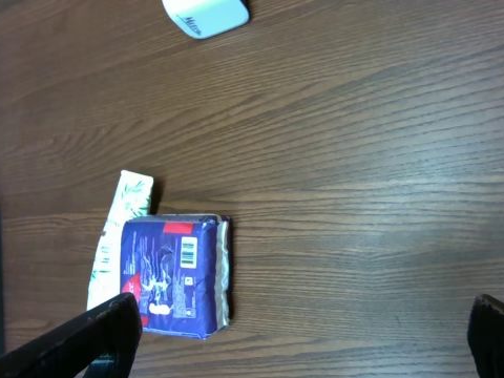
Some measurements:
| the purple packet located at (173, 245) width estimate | 130mm |
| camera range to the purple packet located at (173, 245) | 377mm |
